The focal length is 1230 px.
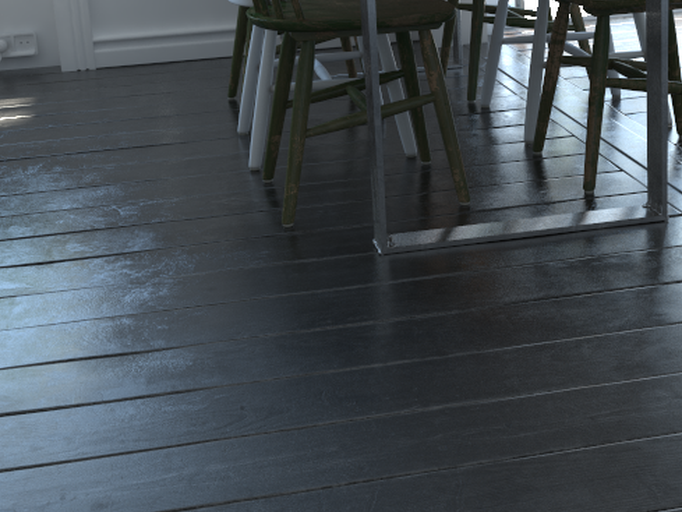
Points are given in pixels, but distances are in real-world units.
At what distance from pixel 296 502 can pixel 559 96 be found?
227 cm

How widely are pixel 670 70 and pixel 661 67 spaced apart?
2.11ft

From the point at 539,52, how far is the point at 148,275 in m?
1.24

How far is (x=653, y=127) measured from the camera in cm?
252

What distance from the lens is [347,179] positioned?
2.99 meters

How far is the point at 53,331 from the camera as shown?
2.22 m

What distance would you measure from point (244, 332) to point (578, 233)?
0.76 meters

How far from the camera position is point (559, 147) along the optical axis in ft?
10.3

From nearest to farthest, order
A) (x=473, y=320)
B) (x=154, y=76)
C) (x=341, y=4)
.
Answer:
1. (x=473, y=320)
2. (x=341, y=4)
3. (x=154, y=76)

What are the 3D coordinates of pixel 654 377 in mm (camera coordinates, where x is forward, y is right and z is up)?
(1878, 480, -185)

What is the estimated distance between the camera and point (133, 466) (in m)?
1.75

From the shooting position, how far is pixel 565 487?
1608 millimetres

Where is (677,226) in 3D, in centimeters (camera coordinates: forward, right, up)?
(251, 69, 6)

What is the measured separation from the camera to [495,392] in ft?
6.15

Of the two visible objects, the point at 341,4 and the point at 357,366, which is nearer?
the point at 357,366

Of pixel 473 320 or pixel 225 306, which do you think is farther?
pixel 225 306

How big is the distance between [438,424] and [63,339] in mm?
739

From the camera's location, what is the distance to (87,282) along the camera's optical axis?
2.46 meters

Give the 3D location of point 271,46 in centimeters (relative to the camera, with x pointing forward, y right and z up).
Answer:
(305, -17, 52)

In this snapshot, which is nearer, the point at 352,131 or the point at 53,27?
the point at 352,131

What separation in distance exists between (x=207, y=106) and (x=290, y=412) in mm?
2113

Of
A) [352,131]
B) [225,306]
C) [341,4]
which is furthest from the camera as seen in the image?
[352,131]

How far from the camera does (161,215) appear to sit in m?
2.81
